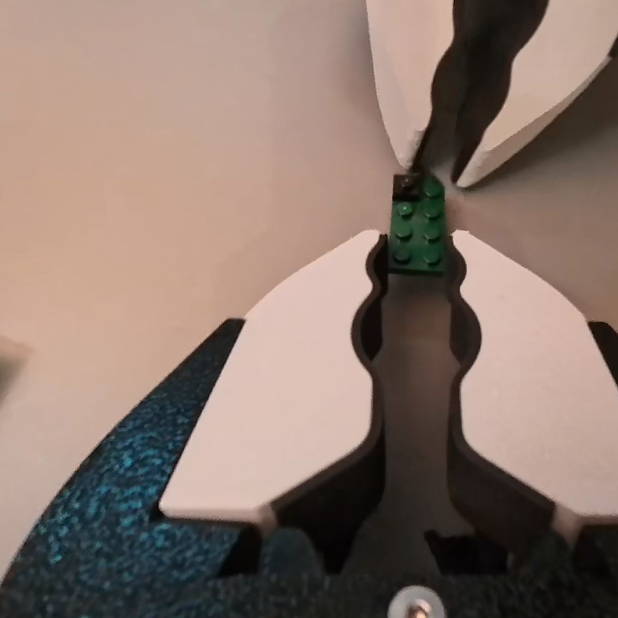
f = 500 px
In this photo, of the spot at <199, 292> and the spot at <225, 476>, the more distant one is the spot at <199, 292>.
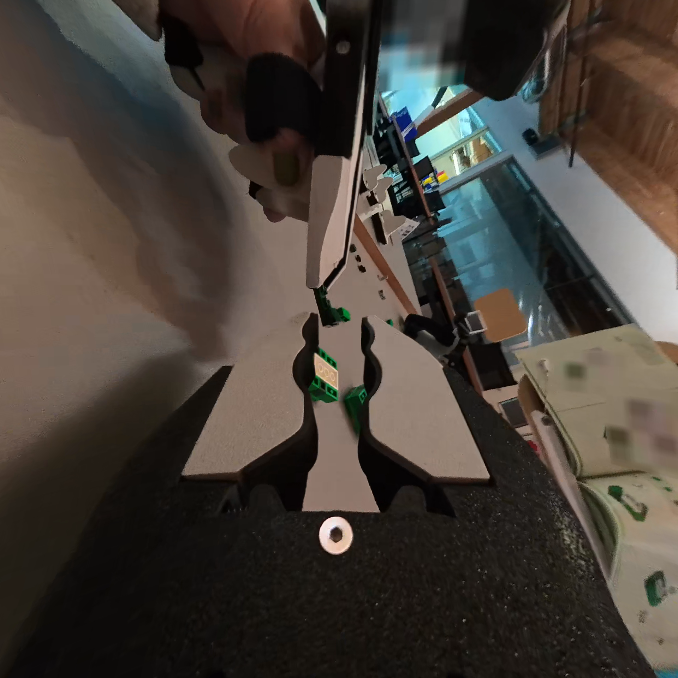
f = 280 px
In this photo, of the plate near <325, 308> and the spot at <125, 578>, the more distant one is the plate near <325, 308>.
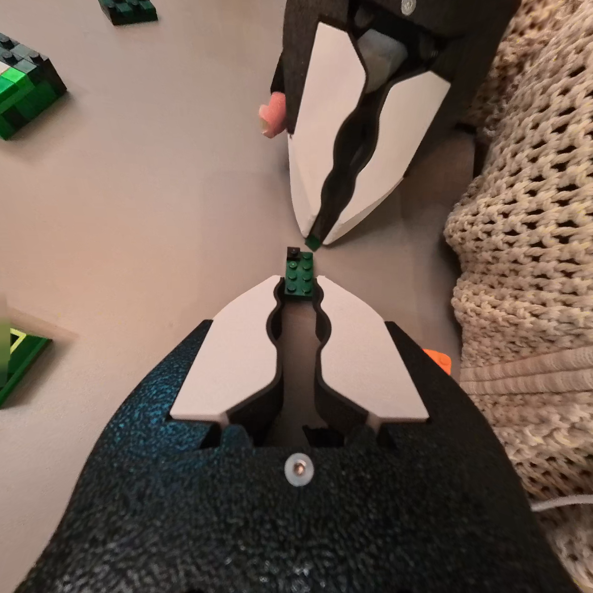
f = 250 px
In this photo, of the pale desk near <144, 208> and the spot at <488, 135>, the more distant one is the spot at <488, 135>.
